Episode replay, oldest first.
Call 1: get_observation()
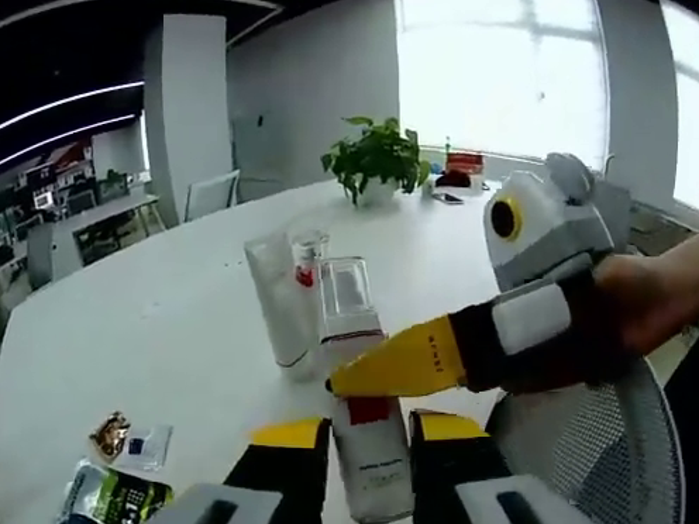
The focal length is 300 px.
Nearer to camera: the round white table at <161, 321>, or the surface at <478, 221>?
the round white table at <161, 321>
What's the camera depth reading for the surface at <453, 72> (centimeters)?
200.3 cm
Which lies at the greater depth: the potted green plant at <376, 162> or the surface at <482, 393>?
the potted green plant at <376, 162>
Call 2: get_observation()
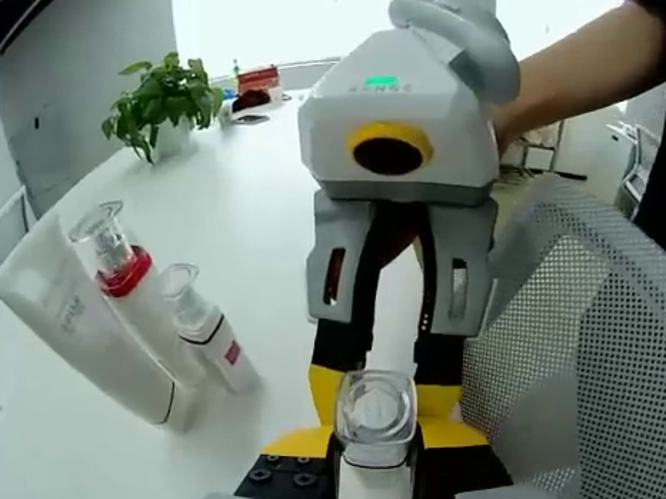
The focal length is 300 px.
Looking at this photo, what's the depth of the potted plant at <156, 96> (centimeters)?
66.7 cm
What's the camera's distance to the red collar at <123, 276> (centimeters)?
15.8 cm
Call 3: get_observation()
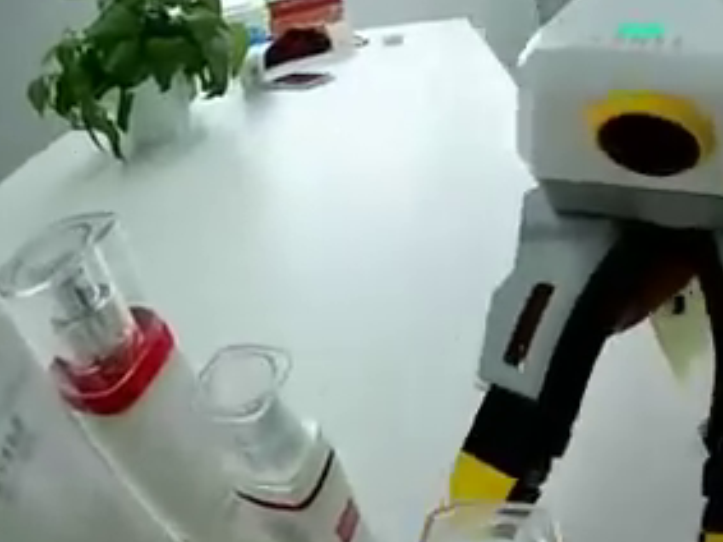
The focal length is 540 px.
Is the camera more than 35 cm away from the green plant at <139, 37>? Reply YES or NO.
YES
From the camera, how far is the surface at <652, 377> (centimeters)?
26.6 cm
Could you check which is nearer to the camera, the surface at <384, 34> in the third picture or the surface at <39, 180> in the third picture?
the surface at <39, 180> in the third picture
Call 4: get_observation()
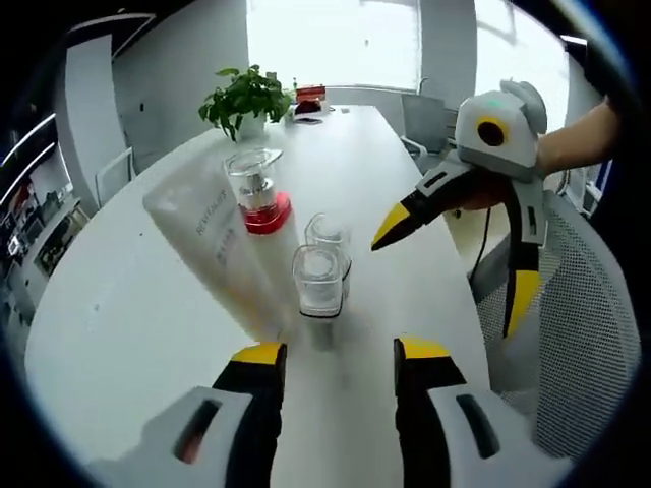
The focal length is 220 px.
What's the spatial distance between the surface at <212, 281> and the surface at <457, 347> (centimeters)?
23.6 cm
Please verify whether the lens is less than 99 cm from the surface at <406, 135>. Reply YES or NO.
NO
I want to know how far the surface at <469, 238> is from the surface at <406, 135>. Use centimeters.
92.8 cm
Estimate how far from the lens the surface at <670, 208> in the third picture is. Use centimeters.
12.5 cm
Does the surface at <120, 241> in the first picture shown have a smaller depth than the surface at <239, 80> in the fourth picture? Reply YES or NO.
NO
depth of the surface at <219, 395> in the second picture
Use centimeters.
22.4 cm
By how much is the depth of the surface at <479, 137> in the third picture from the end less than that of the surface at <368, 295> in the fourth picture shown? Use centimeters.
15.8 cm
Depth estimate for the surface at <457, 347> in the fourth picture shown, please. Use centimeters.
18.4 cm
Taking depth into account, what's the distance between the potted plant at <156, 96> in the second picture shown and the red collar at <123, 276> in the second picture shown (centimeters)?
77.6 cm
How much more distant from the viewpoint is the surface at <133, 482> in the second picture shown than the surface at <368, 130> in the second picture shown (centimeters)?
6.7 cm
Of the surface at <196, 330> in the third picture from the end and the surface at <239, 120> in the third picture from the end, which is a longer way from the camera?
the surface at <239, 120> in the third picture from the end
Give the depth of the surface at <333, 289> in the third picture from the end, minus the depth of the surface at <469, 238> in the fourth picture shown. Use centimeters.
-129.6 cm
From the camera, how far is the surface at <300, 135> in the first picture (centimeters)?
300.7 cm
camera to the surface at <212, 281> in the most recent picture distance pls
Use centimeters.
9.4 cm
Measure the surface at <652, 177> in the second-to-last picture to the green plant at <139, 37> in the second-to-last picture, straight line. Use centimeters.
84.1 cm
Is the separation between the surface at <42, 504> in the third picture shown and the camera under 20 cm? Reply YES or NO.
YES
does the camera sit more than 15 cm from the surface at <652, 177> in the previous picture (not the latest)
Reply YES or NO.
NO
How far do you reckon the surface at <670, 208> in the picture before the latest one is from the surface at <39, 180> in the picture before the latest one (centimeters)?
115.8 cm
